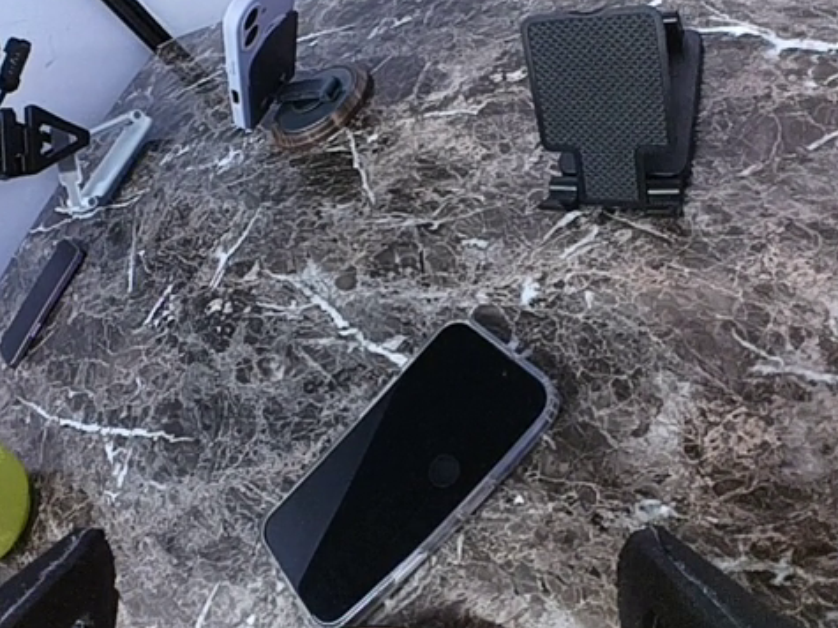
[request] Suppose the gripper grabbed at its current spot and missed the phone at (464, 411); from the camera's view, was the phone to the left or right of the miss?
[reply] Right.
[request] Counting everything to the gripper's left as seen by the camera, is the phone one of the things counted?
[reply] No.
